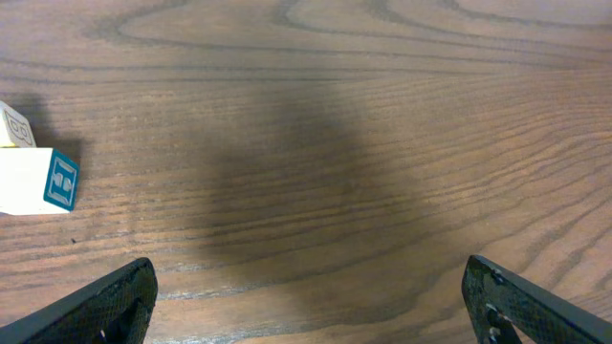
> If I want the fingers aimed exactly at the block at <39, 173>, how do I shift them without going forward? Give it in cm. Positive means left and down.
[13.9, -0.3]
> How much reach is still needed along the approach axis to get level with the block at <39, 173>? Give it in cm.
7.3
